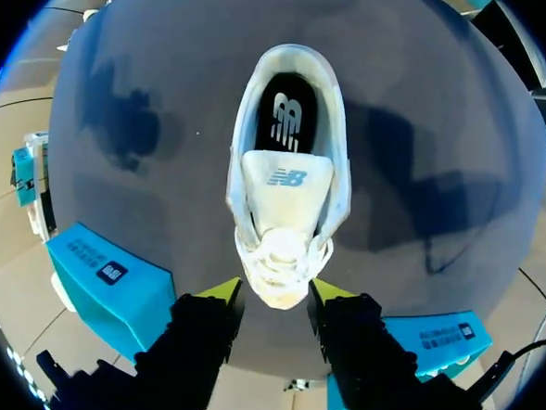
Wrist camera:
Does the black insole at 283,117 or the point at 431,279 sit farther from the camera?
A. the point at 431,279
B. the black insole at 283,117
A

